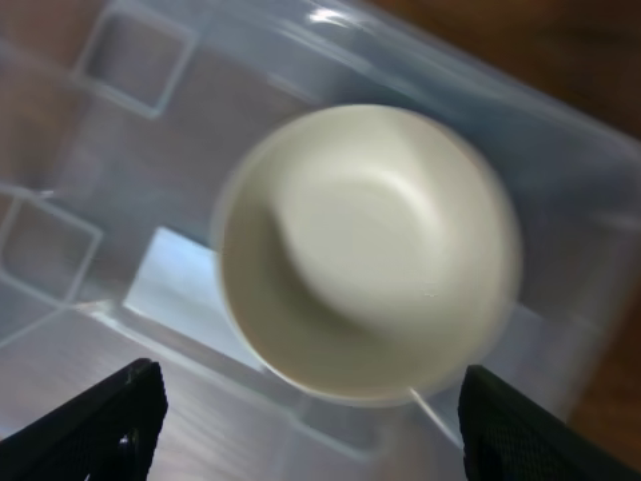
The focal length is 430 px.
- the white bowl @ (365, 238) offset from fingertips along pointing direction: 21.5 centimetres
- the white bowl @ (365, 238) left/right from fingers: 4.2 centimetres right
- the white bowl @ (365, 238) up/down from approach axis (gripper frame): 5.9 centimetres down
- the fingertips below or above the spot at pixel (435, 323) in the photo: below
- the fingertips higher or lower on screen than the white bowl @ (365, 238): lower
